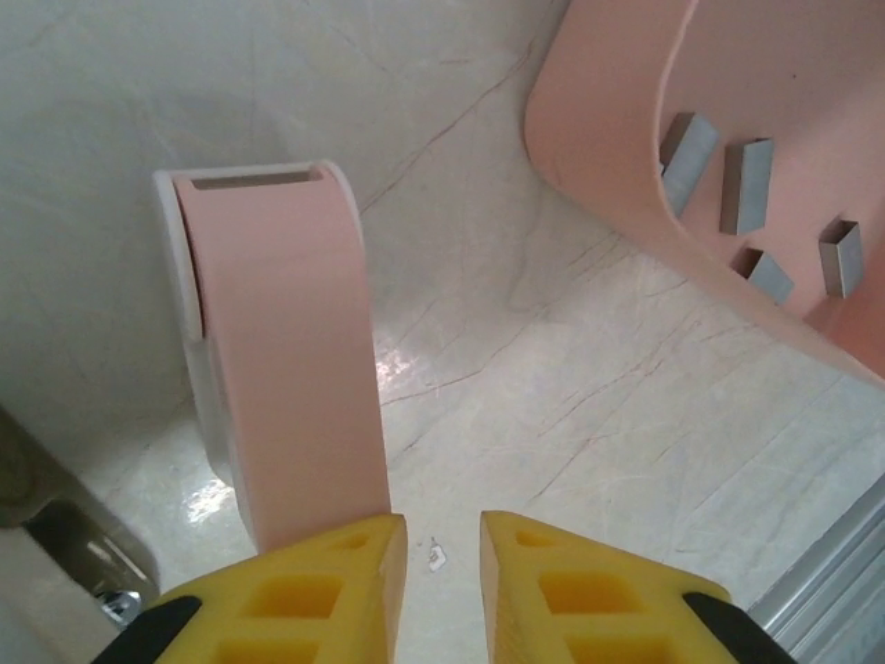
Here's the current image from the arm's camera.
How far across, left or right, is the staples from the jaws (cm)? 8.9 cm right
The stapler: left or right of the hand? left
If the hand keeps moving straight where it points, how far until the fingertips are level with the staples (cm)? ~8.7 cm
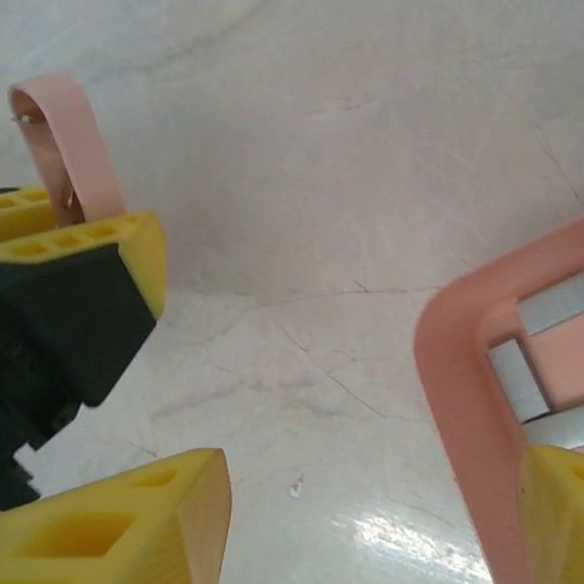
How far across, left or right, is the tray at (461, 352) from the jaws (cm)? 3.3 cm right
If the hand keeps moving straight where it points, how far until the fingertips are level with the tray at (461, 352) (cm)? ~9.4 cm
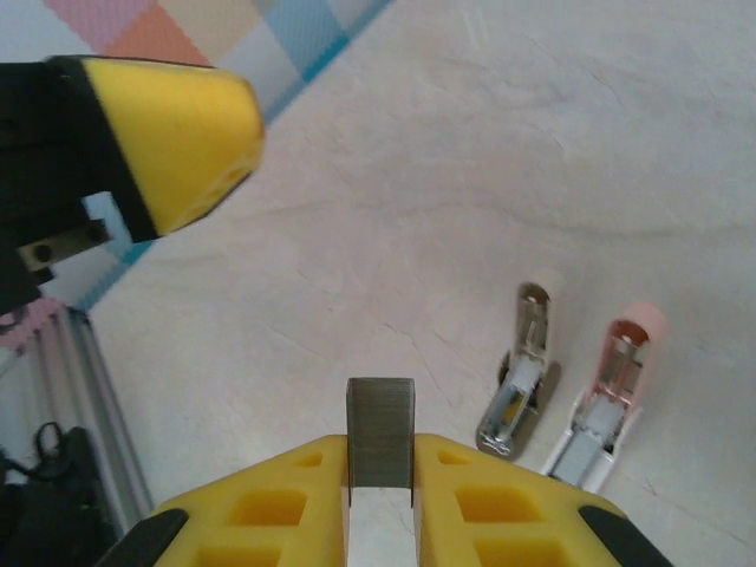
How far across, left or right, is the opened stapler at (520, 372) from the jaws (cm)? 8.1 cm right
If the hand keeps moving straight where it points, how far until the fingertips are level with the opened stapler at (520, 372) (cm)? ~14.6 cm
